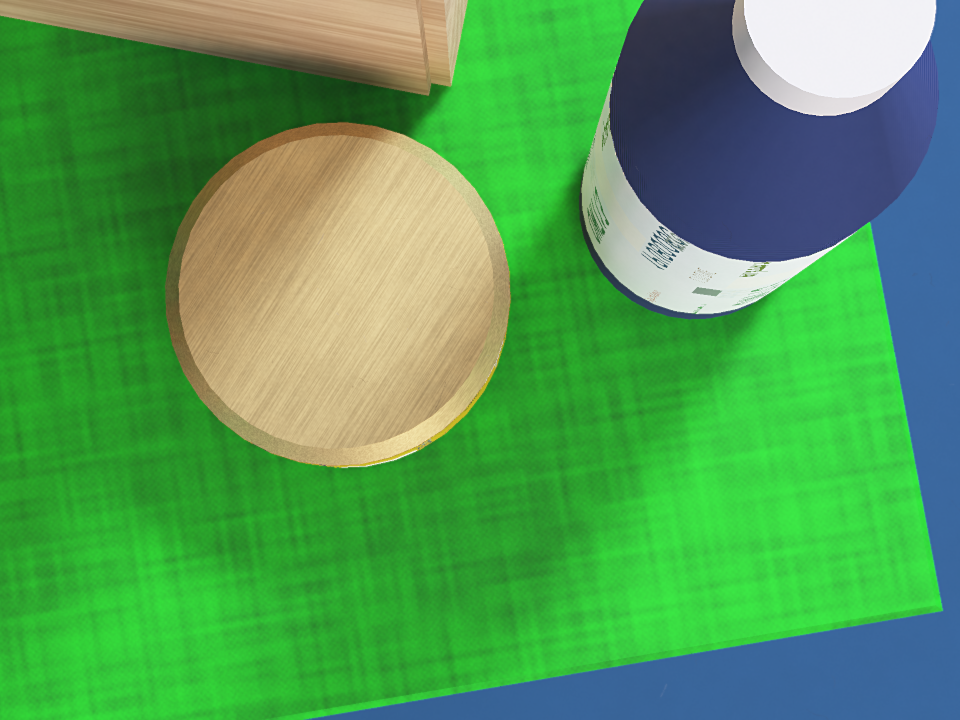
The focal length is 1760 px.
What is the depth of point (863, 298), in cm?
46.3
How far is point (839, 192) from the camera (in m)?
0.316
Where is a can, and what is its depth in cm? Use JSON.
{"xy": [338, 295], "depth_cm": 42.8}
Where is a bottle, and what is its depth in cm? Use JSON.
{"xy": [752, 142], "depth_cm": 30.4}
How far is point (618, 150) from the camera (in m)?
0.345
